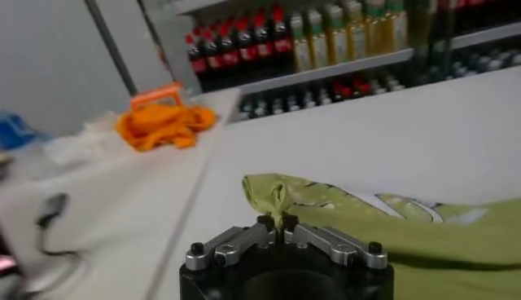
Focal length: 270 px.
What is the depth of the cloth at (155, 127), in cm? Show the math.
Real span ≈ 23.1 cm
Endpoints: (116, 127), (210, 127)
Span in pixels = 210 - 116 = 94 px
Depth = focal length · real span / span in pixels = 270 · 23.1 / 94 = 66.4 cm
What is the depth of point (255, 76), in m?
1.096
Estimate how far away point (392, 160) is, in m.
0.400
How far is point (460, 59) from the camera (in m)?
1.140
